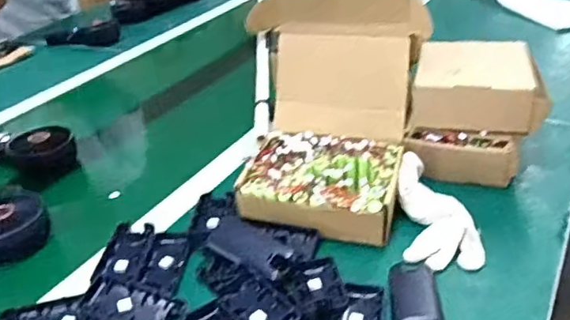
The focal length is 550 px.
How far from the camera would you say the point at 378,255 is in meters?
0.58

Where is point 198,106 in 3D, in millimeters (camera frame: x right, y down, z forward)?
(-188, -116, 1197)

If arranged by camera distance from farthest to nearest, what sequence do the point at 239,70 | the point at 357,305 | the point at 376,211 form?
the point at 239,70, the point at 376,211, the point at 357,305

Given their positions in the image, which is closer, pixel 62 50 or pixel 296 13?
pixel 296 13

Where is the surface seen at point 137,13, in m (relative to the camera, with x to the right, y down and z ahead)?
(-0.412, -0.412, 1.550)

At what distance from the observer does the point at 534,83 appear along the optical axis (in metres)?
0.62

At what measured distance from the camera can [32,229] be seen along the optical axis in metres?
0.64

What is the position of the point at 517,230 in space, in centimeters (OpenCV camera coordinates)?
(25.8, 7.8, 61.7)

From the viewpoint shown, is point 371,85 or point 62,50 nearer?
point 371,85

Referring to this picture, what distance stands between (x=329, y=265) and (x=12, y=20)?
1.36 m

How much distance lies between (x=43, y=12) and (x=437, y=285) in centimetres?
146.7

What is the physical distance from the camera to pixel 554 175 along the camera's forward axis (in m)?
0.70

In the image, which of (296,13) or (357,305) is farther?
(296,13)

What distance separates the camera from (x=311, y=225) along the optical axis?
58.6 cm

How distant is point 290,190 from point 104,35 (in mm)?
980

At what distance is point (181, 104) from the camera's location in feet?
3.95

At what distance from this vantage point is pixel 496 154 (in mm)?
642

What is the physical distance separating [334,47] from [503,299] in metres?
0.37

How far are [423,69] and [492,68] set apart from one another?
3.22 inches

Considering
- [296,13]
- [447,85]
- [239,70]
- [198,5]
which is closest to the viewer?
[447,85]

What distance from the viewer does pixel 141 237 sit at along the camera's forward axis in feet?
2.04

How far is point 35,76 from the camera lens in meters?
1.27

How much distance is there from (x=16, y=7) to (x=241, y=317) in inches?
54.89
